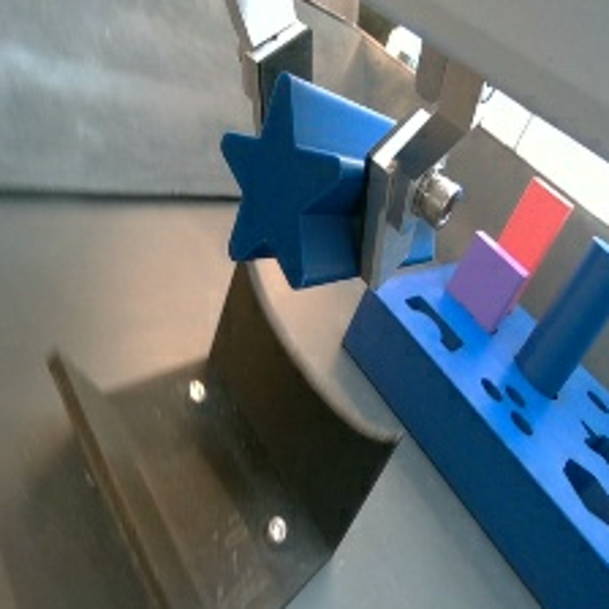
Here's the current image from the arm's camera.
Question: Does the dark fixture at column 202, row 501 or the spot at pixel column 411, row 458 sit farther from the camera?
Answer: the spot at pixel column 411, row 458

Question: Range to the spot at pixel column 523, row 178?
Answer: about 550 millimeters

Question: Do you think the spot at pixel column 104, row 72 or the spot at pixel column 221, row 493 is closer to the camera?
Answer: the spot at pixel column 221, row 493

Question: Is the spot at pixel column 474, row 539 set back farther from the camera than the spot at pixel column 333, row 297?
Answer: nope

Question: How long would a straight line from the spot at pixel column 411, row 458 to the dark fixture at column 202, row 501 be?
Answer: about 166 millimeters

Question: Length of the straight line joining the spot at pixel column 104, row 72 and the spot at pixel column 474, row 539?
Answer: about 393 millimeters

